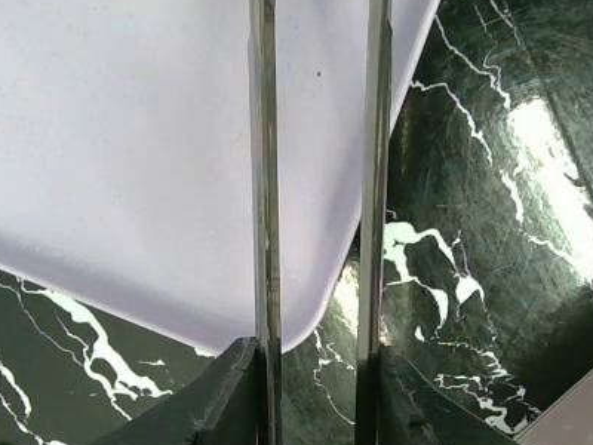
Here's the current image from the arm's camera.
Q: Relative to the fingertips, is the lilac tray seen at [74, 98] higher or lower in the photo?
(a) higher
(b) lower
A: a
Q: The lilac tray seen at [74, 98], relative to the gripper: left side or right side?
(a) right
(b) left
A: b
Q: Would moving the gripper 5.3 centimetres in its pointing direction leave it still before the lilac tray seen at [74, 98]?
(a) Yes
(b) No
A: a
